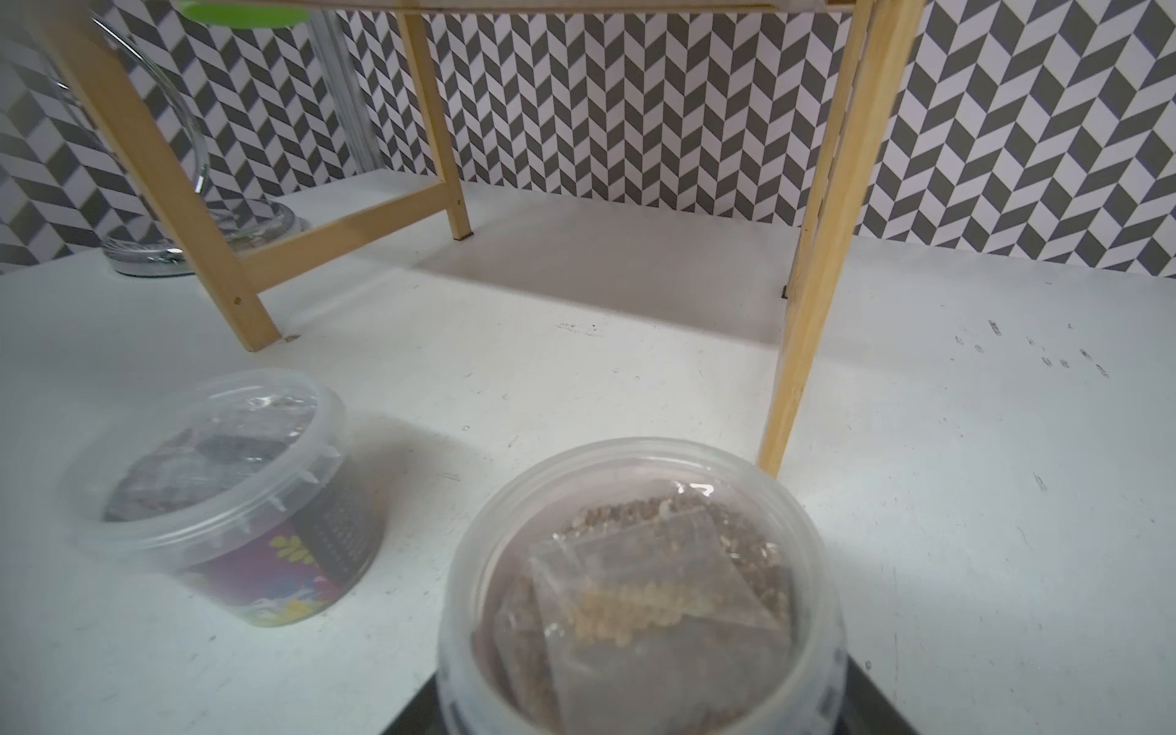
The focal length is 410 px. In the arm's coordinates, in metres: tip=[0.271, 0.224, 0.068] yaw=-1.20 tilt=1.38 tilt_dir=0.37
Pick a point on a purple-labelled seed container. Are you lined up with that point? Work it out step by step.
Purple-labelled seed container: at (218, 493)
Spot straight below the gripper: (622, 714)
Error right in the image: about -0.121 m
Error up in the image: about 0.032 m
Image right, in the arm's axes = (cos(yaw), sin(yaw)) = (cos(-1.20), sin(-1.20)) = (0.362, -0.932)
Image up, in the arm's axes = (-sin(yaw), cos(yaw)) = (0.932, 0.362)
Move = error right * image right + error up * image up = -0.121 * (0.362, -0.932) + 0.032 * (0.932, 0.362) = (-0.014, 0.124) m
Target = tip + move = (0.271, 0.224) + (-0.014, 0.124) = (0.257, 0.348) m
Length of the move = sqrt((-0.014)^2 + 0.124^2) = 0.125 m
Lined up (within 0.02 m)? 0.125 >= 0.02, so no
